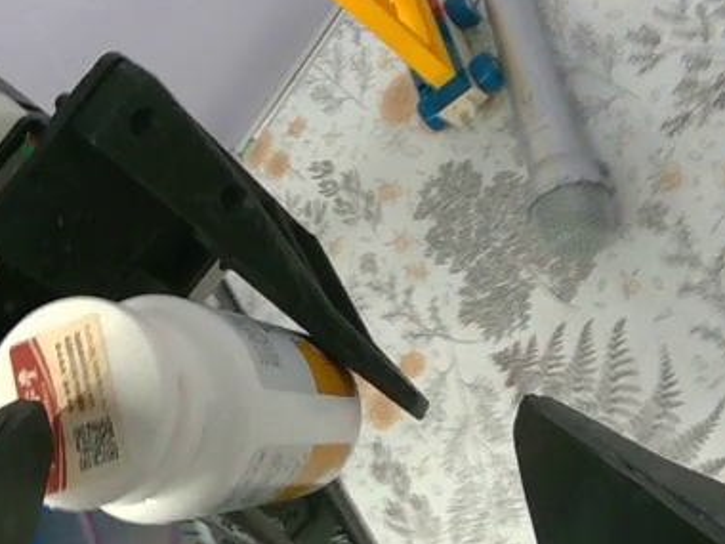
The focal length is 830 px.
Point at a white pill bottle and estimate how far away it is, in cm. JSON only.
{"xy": [203, 409], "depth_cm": 16.0}
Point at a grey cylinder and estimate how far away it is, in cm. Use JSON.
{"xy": [567, 176], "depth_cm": 47.7}
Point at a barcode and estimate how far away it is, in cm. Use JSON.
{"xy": [90, 434], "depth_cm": 15.1}
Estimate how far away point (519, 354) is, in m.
0.523
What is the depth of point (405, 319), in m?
0.596
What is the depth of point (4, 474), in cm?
12.6
